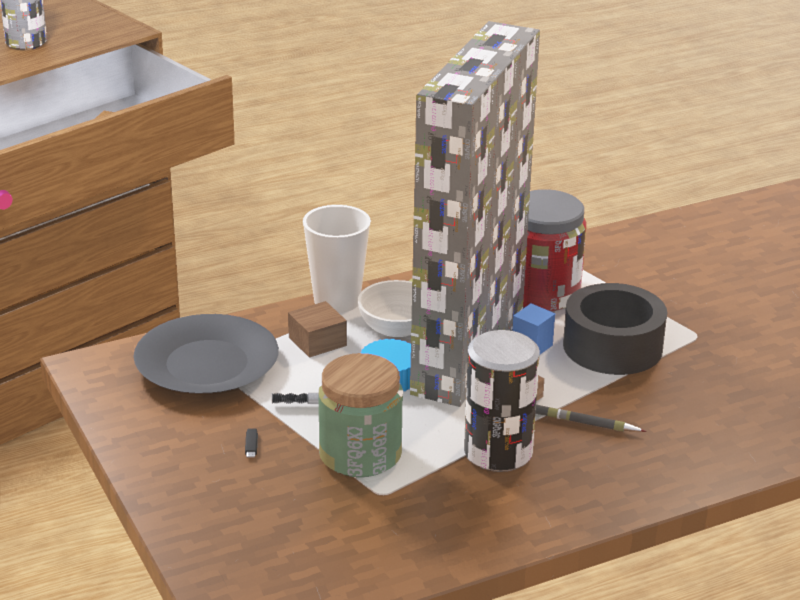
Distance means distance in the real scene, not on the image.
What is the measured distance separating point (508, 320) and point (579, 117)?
223.5cm

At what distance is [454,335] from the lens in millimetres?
1614

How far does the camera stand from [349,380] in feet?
5.000

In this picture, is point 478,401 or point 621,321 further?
point 621,321

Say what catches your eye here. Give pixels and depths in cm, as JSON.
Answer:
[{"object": "pen", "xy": [585, 419], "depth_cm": 162.8}, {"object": "cup", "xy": [337, 254], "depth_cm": 175.6}]

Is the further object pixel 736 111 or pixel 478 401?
pixel 736 111

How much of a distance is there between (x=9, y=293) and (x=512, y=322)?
115.6cm

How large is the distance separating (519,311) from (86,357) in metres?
0.455

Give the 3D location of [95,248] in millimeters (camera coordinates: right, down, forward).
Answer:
(-504, -85, 2743)

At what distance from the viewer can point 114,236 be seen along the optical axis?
108.71 inches

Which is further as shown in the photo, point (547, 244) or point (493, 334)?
point (547, 244)

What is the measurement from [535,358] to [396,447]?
158 millimetres

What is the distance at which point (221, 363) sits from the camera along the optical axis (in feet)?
5.607

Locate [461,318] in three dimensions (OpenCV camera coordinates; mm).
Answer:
(59, 18, 1601)

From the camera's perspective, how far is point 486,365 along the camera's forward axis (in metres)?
1.505

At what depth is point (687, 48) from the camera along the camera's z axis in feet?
14.085

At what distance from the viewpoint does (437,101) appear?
1.495 meters

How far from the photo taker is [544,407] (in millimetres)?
1641
